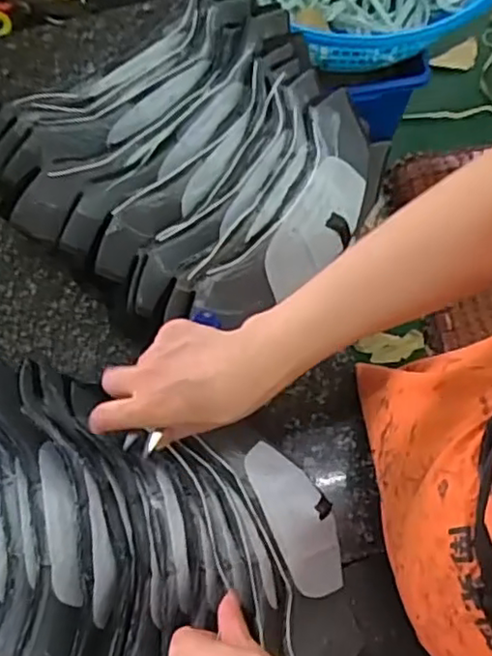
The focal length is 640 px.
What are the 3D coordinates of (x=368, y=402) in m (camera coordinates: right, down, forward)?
(0.105, 0.069, 0.544)

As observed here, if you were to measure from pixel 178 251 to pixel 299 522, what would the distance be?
0.802 ft

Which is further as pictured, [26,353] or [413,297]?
[26,353]

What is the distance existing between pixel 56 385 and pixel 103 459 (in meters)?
0.082

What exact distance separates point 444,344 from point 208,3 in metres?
0.384

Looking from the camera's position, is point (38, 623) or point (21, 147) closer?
point (38, 623)

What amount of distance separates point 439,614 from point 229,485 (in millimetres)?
182

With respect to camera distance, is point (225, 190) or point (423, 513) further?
point (225, 190)

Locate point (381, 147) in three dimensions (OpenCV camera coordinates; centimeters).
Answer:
(12.9, -16.4, 65.7)

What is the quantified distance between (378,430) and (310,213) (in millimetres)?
186

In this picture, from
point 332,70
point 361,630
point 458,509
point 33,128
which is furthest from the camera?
point 332,70

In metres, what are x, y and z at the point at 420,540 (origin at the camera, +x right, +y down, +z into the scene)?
(0.119, 0.146, 0.415)

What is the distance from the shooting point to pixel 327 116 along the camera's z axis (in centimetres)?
63.0

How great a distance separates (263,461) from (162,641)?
166 mm

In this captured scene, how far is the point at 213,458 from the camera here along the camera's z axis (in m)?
0.503

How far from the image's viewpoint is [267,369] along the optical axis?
434mm

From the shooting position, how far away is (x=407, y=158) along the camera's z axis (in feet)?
3.344

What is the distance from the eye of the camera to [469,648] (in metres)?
0.383

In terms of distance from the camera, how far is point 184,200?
1.857ft

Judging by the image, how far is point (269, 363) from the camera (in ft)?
1.422

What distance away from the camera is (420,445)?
17.46 inches

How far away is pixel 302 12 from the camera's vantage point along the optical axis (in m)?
1.088

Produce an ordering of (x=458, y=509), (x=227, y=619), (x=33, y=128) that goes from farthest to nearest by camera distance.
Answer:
(x=33, y=128), (x=227, y=619), (x=458, y=509)
